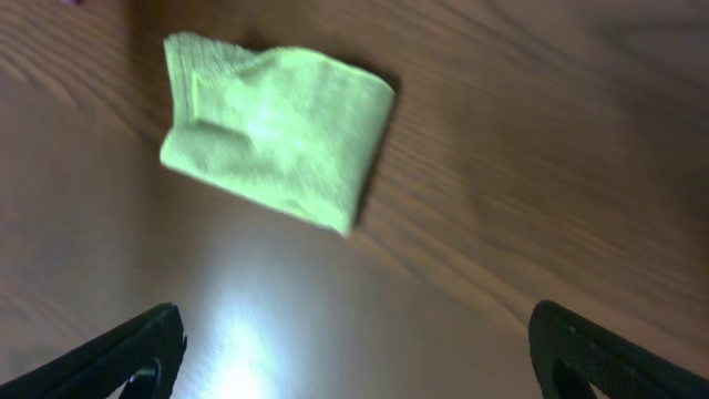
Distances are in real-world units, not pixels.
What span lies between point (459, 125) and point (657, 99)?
152 millimetres

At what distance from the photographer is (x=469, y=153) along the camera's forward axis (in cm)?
28.7

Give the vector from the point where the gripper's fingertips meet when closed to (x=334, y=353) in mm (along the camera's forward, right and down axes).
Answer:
(185, -13, 86)

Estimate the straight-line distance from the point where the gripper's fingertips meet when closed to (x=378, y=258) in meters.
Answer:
0.192

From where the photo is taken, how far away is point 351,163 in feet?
0.869

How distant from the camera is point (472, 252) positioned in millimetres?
277

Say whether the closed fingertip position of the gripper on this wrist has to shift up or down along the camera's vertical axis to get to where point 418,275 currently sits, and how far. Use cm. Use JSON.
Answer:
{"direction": "down", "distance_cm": 2.5}

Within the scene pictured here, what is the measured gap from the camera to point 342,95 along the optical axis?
262mm

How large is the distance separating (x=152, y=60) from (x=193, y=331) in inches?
9.70

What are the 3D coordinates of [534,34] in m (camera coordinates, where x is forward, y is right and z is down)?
(0.293, 0.151, -0.134)

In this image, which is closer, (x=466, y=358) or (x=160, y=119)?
(x=466, y=358)

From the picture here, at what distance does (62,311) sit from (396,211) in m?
0.301

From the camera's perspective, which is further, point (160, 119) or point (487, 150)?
point (160, 119)

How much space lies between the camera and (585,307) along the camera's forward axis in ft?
0.864

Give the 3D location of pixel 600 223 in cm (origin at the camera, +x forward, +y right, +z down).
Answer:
(27.0, 18.9, 1.9)

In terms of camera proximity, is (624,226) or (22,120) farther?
(22,120)

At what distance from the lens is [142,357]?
80 millimetres

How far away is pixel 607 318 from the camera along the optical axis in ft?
0.856

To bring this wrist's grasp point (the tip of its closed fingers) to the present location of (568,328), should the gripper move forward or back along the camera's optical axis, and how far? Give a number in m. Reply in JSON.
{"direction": "back", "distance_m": 0.017}

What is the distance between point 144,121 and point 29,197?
12.8 centimetres

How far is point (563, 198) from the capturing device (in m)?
0.275

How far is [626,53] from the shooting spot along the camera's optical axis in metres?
0.283

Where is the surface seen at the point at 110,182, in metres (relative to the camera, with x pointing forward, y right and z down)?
(0.319, -0.216, -0.014)

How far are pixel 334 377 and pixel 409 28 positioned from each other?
293 millimetres

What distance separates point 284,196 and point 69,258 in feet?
0.702
